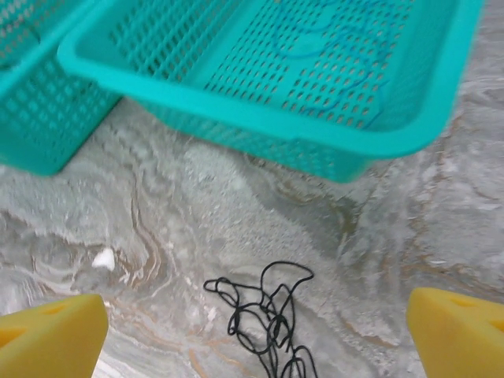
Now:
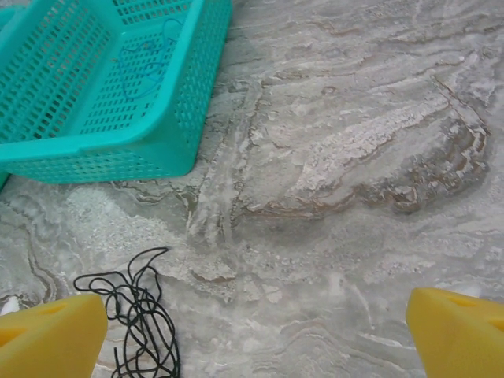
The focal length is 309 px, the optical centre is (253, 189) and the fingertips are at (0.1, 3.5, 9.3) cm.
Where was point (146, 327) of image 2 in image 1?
[275, 362]
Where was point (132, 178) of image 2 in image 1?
[278, 161]
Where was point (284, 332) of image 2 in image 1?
out of view
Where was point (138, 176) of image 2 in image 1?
[290, 164]
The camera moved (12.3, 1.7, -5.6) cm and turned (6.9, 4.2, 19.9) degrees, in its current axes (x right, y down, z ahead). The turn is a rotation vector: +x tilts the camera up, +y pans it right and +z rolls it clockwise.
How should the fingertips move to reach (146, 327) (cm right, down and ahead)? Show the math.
Match in image 1: (275, 362)
Lens distortion: small
Corrected for the turn = (275, 362) rotated by (-6.9, -4.2, -19.9) degrees = (322, 396)
Shift in x = 322 - 146 = 176 px
Pixels from centre = 322 - 253 = 69 px
Depth = (focal length * move right - pixels from centre * move ahead) / shift = (309 * 12.3 - 69 * (-5.6)) / 176 = (3800.7 - (-386.4)) / 176 = 4187.1 / 176 = 23.8 cm
Right of the camera = (x - centre x) * depth / focal length = (146 - 253) * 23.8 / 309 = -8.2 cm
Down from the camera = (y - centre y) * depth / focal length = (327 - 189) * 23.8 / 309 = 10.6 cm
Offset = (right, down, depth) - fingertips = (-8.2, 10.6, 23.8) - (0.1, 3.5, 9.3) = (-8.3, 7.1, 14.5) cm
If I closed now, would that point be between the fingertips? no
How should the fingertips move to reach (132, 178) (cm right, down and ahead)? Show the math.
Match in image 1: (278, 161)
Lens distortion: small
Corrected for the turn = (278, 161) rotated by (-6.9, -4.2, -19.9) degrees = (251, 195)
Shift in x = 251 - 132 = 119 px
Pixels from centre = 251 - 253 = -2 px
Depth = (focal length * move right - pixels from centre * move ahead) / shift = (309 * 12.3 - (-2) * (-5.6)) / 119 = (3800.7 - 11.2) / 119 = 3789.5 / 119 = 31.8 cm
Right of the camera = (x - centre x) * depth / focal length = (132 - 253) * 31.8 / 309 = -12.5 cm
Down from the camera = (y - centre y) * depth / focal length = (178 - 189) * 31.8 / 309 = -1.1 cm
Offset = (right, down, depth) - fingertips = (-12.5, -1.1, 31.8) - (0.1, 3.5, 9.3) = (-12.6, -4.6, 22.5) cm
If I closed now, would that point be between the fingertips? no
